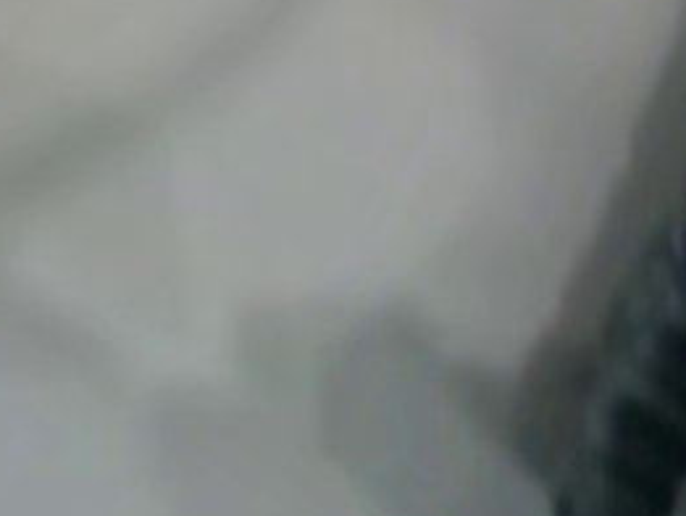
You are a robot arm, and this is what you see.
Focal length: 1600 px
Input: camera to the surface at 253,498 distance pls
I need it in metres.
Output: 0.169 metres from the camera.
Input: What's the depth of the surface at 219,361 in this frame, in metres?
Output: Depth: 0.167 metres.
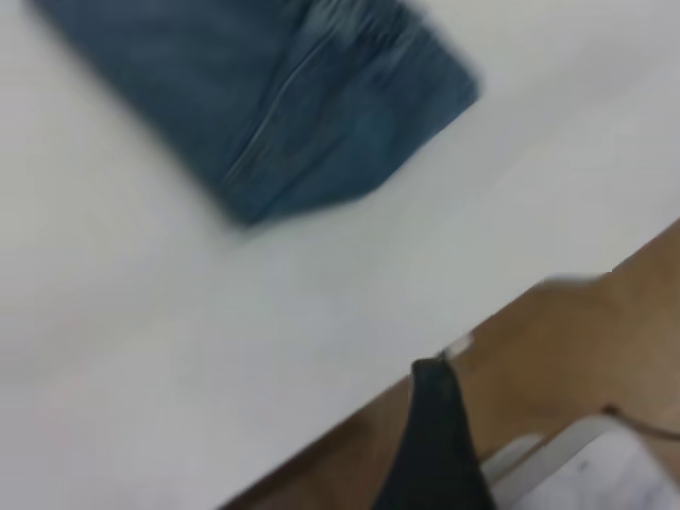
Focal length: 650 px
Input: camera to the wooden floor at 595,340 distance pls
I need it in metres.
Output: 1.419 metres from the camera.
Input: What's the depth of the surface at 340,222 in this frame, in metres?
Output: Depth: 0.510 metres.
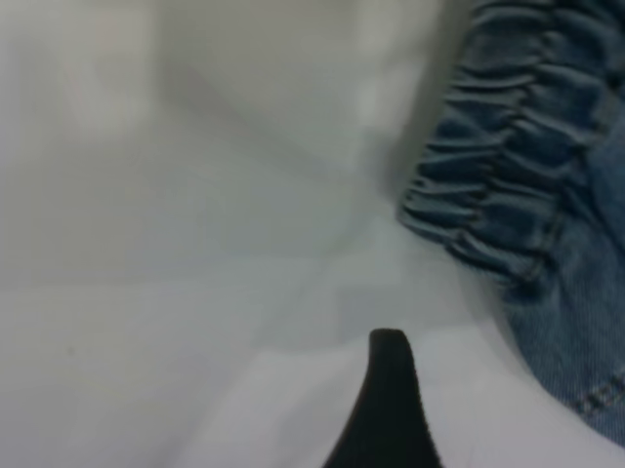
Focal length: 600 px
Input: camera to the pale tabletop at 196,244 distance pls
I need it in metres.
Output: 0.155 metres from the camera.
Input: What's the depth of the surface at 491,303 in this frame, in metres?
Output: Depth: 0.183 metres.
